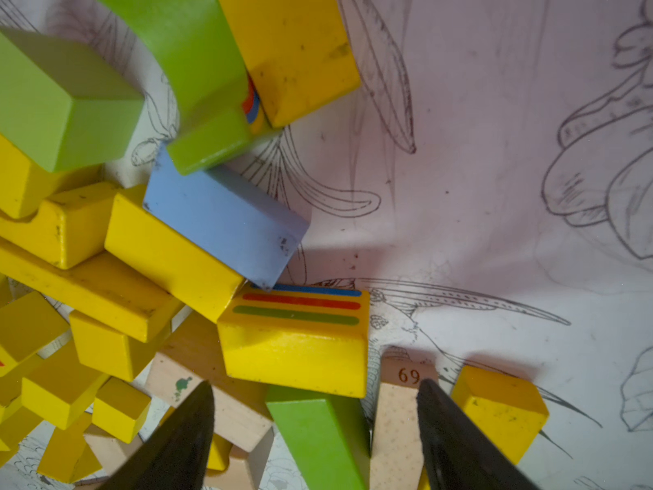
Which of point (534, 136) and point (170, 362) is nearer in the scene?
point (534, 136)

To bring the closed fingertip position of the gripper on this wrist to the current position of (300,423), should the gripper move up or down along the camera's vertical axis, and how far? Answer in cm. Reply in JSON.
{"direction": "down", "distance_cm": 2.1}

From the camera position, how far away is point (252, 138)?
0.077 metres

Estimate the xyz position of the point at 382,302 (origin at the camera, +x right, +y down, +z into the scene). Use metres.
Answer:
(0.024, 0.023, 0.122)

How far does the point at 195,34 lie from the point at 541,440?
210 millimetres

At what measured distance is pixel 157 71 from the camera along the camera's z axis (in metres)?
0.100

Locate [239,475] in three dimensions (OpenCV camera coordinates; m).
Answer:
(-0.045, 0.111, 0.144)

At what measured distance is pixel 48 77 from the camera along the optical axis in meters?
0.078

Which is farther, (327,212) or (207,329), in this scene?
(207,329)

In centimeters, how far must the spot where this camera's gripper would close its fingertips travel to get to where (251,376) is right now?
3.1

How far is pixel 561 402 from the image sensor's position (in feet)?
0.416

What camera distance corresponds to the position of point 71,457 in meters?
0.195

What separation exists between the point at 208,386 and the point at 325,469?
0.075 m

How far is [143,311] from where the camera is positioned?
113 mm

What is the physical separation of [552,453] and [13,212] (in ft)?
0.839

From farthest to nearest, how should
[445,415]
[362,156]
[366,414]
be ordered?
1. [366,414]
2. [362,156]
3. [445,415]

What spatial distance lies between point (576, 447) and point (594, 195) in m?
0.114

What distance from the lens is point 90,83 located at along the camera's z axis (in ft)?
0.288

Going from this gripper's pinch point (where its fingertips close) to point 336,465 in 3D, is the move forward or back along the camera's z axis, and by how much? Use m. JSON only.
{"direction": "forward", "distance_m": 0.030}

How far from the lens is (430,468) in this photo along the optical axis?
8.9 cm

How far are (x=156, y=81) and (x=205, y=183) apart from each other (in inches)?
1.70

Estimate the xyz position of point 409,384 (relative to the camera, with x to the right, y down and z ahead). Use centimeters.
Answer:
(3.5, 5.5, 12.1)

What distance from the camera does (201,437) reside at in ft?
0.282

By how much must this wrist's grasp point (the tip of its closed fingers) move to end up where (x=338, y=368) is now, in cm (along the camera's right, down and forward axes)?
(0.8, -0.7, 0.5)

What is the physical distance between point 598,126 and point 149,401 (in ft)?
0.841

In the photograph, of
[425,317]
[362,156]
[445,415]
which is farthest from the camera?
[425,317]
